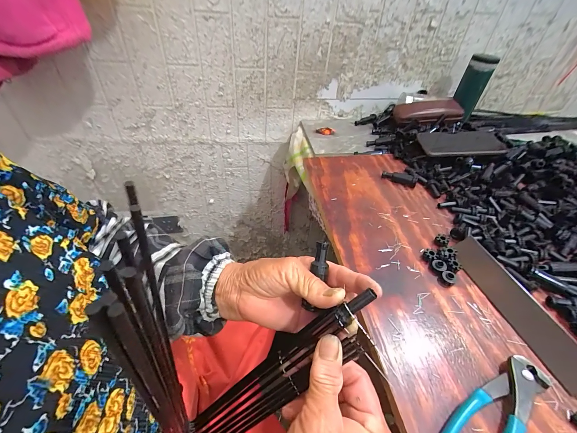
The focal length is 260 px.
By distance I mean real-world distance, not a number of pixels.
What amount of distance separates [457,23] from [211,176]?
0.782 m

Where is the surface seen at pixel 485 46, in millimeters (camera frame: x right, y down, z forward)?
(525, -454, 688)

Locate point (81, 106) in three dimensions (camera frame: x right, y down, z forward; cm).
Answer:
(-51.8, -27.4, 64.2)

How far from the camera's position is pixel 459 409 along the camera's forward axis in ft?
0.778

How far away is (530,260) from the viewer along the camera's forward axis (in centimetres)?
36.3

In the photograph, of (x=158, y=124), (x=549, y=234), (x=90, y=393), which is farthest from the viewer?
(x=158, y=124)

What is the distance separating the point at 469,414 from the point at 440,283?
148mm

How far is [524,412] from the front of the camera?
0.231 meters

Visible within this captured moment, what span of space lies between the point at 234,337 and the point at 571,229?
58.0 cm

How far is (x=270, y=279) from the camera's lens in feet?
0.764

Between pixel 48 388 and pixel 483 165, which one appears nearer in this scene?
pixel 48 388

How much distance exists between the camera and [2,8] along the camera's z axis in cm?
36.8

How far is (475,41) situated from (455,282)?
68.9cm

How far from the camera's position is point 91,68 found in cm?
58.9

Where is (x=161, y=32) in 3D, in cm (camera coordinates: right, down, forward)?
(-28.0, -40.6, 56.7)

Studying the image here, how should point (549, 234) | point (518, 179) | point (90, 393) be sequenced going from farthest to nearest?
1. point (518, 179)
2. point (549, 234)
3. point (90, 393)

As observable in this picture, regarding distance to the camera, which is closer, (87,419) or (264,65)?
(87,419)

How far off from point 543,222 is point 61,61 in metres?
0.990

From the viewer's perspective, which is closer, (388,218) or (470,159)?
(388,218)

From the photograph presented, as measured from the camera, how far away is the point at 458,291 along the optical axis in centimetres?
33.6

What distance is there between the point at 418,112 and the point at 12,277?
2.441ft

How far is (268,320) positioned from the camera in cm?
25.0

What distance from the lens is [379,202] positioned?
18.46 inches
